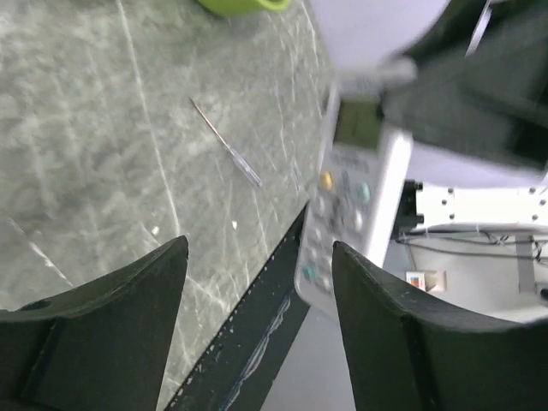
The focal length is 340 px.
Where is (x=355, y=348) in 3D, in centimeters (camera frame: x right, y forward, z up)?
(2.7, 10.7, -4.5)

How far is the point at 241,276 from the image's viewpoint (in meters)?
0.404

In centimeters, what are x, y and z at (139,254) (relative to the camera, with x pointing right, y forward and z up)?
(-12.1, 30.3, -4.3)

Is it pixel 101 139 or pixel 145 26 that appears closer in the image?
pixel 101 139

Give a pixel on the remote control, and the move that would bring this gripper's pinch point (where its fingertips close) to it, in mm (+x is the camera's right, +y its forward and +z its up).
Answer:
(347, 200), offset (42, 15, 21)

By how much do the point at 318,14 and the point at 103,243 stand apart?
58.2cm

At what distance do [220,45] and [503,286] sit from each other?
0.937 meters

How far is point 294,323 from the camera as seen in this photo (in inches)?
18.50

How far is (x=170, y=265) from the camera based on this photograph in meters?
0.125

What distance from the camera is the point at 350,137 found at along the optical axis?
0.161 metres

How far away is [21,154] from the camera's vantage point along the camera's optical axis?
239 mm

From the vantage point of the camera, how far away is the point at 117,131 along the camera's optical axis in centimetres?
29.8

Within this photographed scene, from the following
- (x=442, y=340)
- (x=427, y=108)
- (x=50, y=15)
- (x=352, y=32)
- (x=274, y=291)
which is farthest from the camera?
(x=352, y=32)

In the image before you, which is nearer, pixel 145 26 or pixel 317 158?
pixel 145 26

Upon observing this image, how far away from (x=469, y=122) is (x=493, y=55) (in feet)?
0.088

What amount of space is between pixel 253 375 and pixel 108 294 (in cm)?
35.8

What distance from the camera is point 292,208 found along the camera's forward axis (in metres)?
0.501

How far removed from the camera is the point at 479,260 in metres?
0.893
